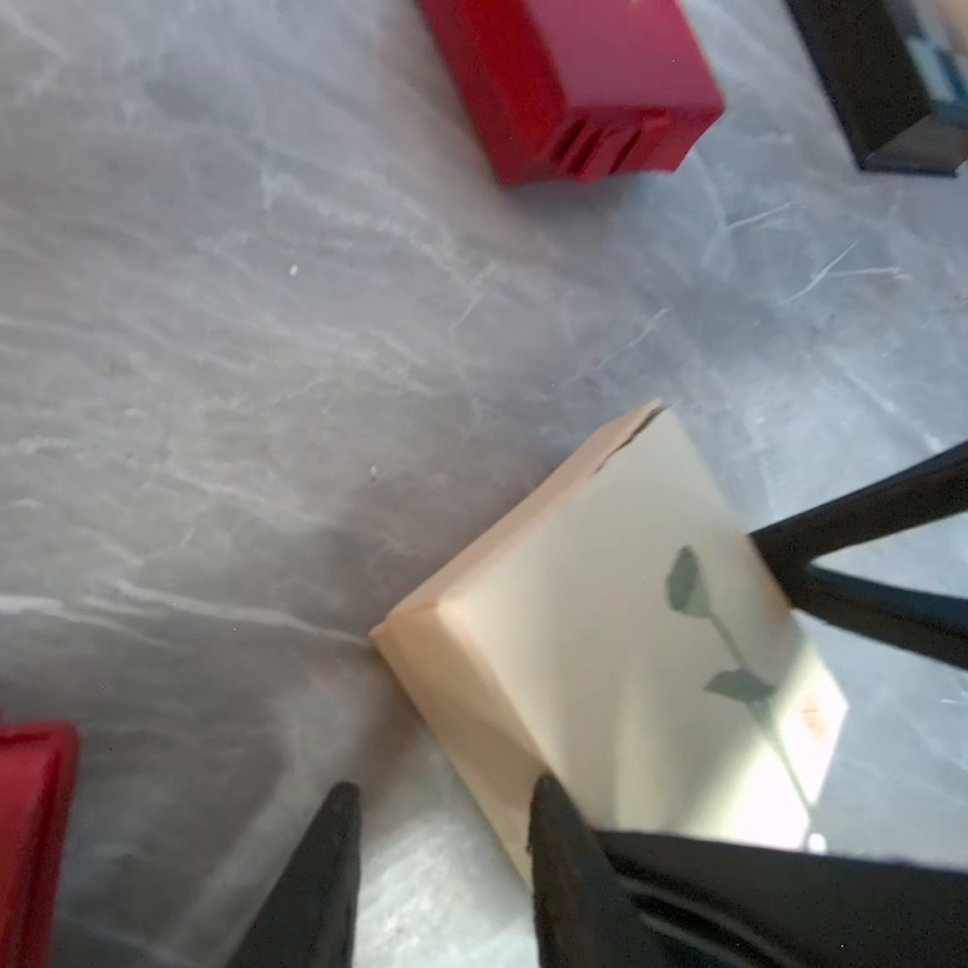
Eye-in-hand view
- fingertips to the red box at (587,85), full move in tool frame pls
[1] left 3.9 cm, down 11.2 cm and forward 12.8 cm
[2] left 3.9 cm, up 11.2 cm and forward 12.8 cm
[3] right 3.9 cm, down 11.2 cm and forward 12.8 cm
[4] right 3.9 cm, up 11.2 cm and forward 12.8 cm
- [4] right 3.9 cm, up 11.2 cm and forward 12.8 cm
